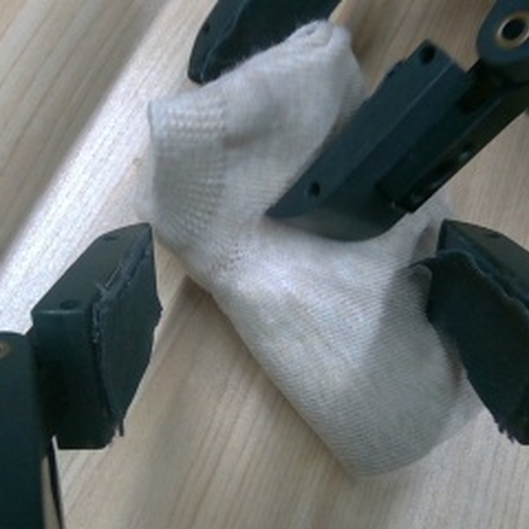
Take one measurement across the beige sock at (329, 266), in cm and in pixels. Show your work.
True size ~ 8.1 cm
Edge pixels: (218, 77), (435, 445)
Size in pixels = sqrt((435 - 218)**2 + (445 - 77)**2) = 427 px
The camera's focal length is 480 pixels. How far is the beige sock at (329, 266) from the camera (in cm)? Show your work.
Depth = focal length * true size / size in pixels = 480 * 8.1 / 427 = 9.1 cm
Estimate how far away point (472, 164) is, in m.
0.137
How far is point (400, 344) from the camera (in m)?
0.094
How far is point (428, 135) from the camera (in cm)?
7.8
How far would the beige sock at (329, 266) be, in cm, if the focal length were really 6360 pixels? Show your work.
Depth = focal length * true size / size in pixels = 6360 * 8.1 / 427 = 120.6 cm
